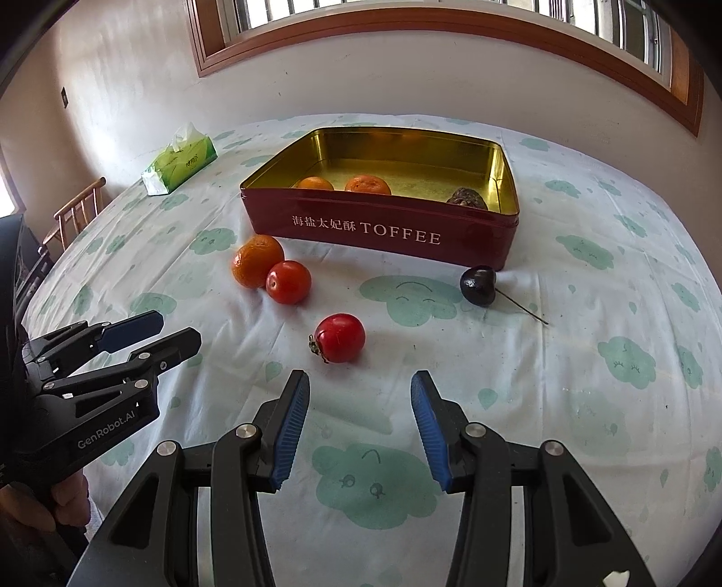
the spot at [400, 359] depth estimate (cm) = 16.1
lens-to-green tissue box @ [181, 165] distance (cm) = 37.2
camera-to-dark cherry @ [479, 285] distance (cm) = 16.9
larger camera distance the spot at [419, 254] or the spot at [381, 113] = spot at [381, 113]
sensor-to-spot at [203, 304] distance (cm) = 20.3
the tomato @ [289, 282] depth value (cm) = 17.7
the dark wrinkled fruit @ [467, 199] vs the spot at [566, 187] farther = spot at [566, 187]
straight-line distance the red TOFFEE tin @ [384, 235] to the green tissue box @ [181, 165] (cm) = 42.3
